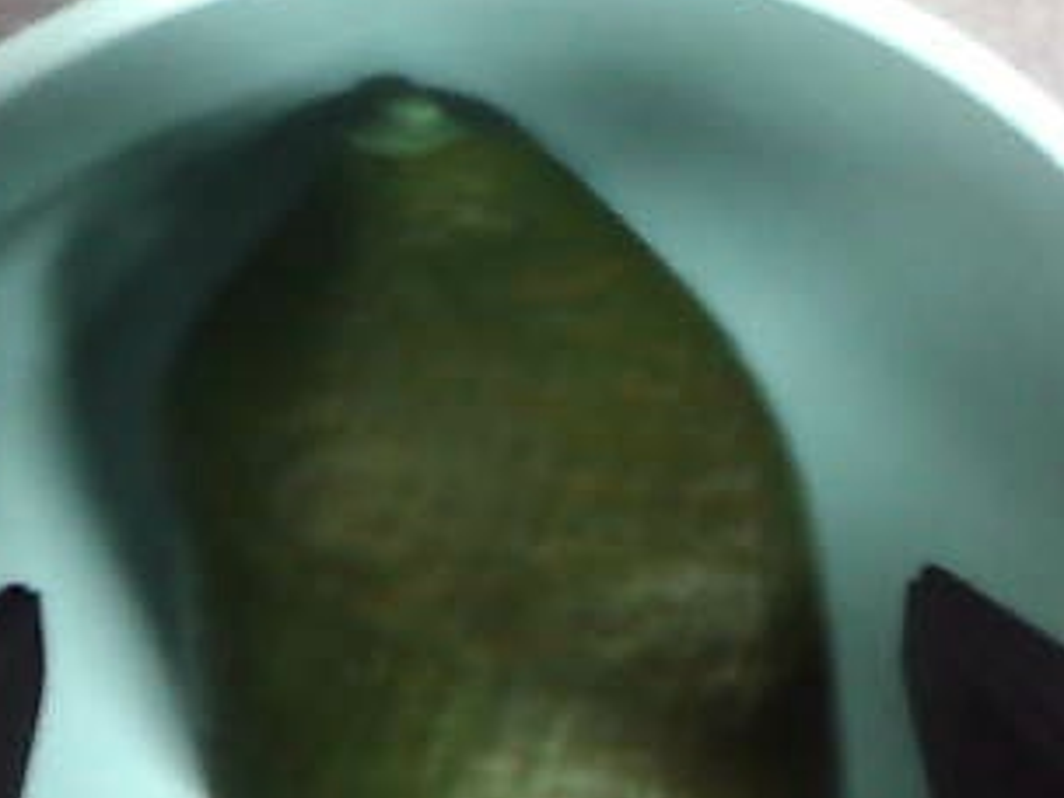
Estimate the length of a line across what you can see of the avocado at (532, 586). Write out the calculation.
Real span ≈ 4.4 cm
Edge pixels: (200, 624), (812, 554)
Apparent span = √((812 − 200)² + (624 − 554)²) = 616 px
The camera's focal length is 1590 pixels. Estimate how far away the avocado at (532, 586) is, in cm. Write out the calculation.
Depth = focal length × real span / apparent span = 1590 × 4.4 / 616 = 11.4 cm
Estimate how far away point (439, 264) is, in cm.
11.6
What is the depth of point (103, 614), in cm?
15.1
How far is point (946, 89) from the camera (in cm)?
11.0
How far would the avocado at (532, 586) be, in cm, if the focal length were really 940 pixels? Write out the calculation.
Depth = focal length × real span / apparent span = 940 × 4.4 / 616 = 6.7 cm
